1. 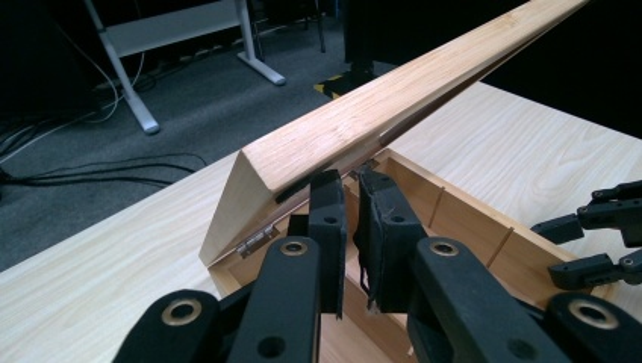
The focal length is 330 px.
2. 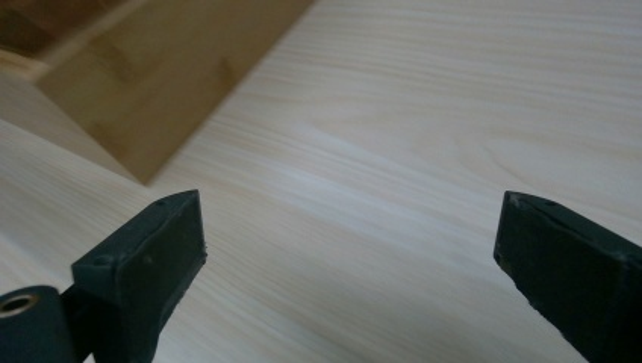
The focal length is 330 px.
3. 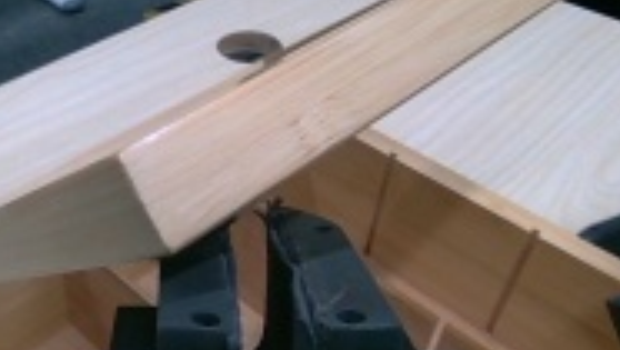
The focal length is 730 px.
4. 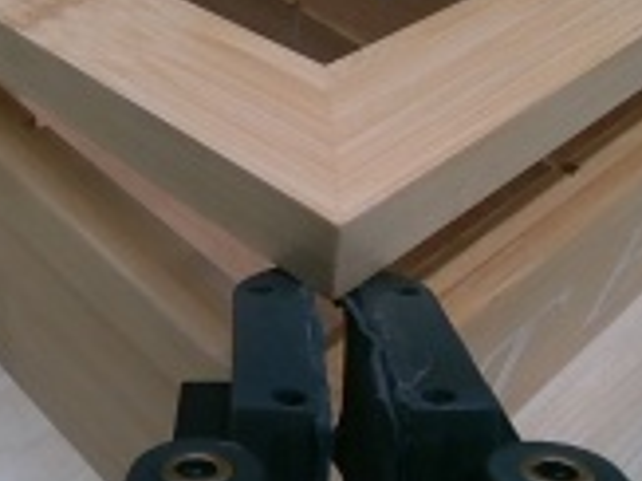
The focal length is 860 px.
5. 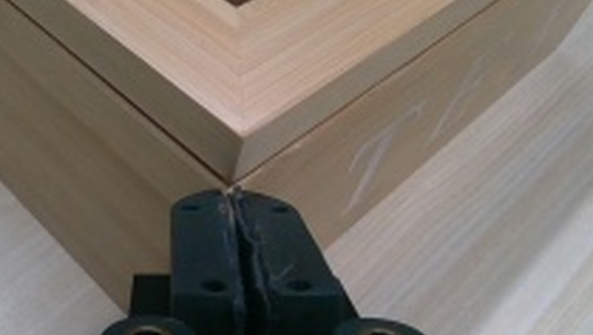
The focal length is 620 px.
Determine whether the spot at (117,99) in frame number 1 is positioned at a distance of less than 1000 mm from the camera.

No.

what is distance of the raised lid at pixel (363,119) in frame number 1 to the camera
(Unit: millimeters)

95 mm.

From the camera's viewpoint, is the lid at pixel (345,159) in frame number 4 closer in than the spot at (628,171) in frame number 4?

Yes.

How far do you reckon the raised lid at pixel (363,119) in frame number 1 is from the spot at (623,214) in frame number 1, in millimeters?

295 mm.

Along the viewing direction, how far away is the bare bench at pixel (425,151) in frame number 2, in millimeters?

165 mm.

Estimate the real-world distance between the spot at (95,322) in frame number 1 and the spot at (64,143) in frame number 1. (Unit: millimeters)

1670 mm.

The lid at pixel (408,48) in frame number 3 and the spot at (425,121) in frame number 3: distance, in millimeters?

405 mm.

